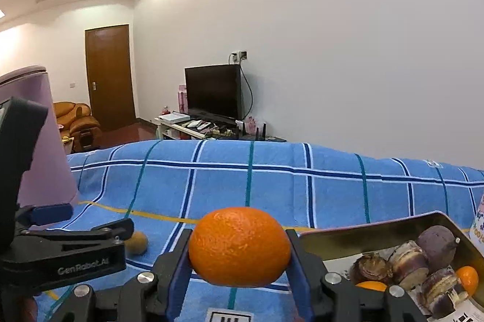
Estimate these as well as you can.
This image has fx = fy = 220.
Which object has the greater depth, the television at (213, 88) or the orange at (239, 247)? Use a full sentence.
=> As for the television at (213, 88) and the orange at (239, 247), the farther away is the television.
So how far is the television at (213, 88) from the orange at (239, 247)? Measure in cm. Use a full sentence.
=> A straight line from the television at (213, 88) to the orange at (239, 247) would be 192.6 cm long.
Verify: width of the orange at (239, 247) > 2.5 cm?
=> yes
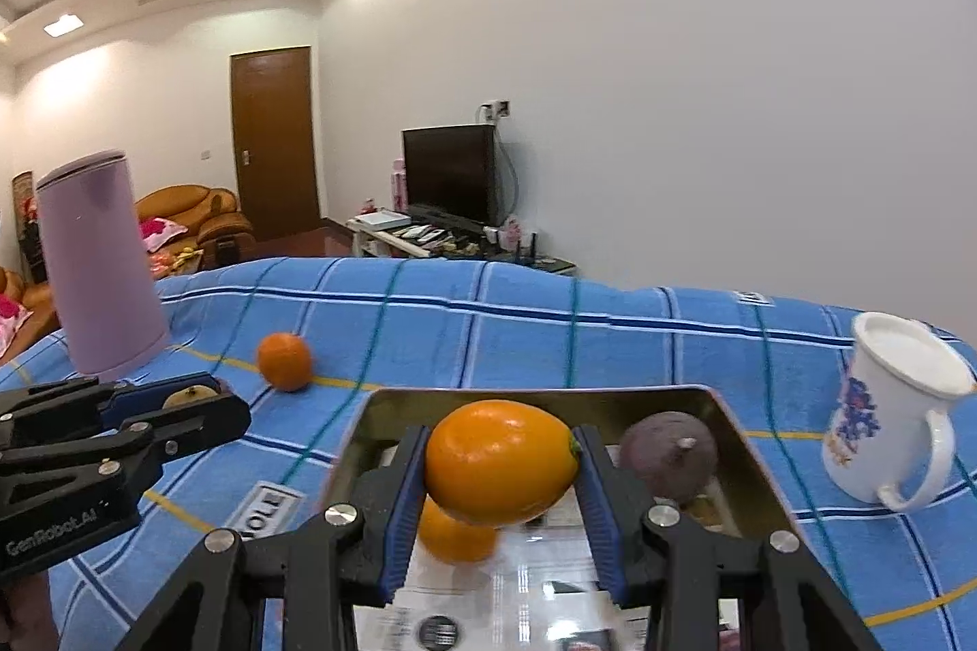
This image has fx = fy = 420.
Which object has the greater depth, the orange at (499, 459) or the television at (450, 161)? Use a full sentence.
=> As for the orange at (499, 459) and the television at (450, 161), the farther away is the television.
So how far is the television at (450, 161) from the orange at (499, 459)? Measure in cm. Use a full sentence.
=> A straight line from the television at (450, 161) to the orange at (499, 459) would be 197.5 cm long.
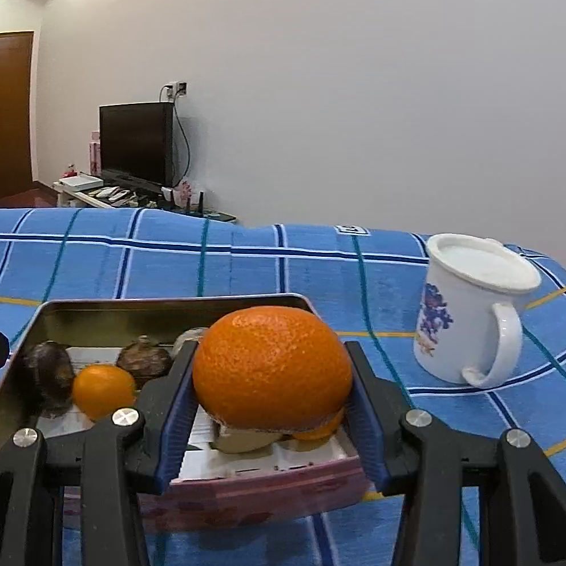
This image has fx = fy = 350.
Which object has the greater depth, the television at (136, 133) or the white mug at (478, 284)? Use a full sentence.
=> As for the television at (136, 133) and the white mug at (478, 284), the farther away is the television.
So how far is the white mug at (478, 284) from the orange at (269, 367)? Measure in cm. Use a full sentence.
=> A straight line from the white mug at (478, 284) to the orange at (269, 367) would be 18.4 cm long.
